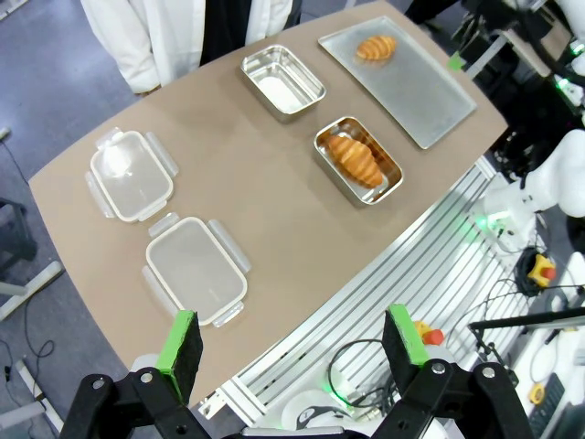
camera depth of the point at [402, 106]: 0.792 meters.
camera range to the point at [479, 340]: 0.791 meters.
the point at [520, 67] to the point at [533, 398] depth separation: 1.499 meters.
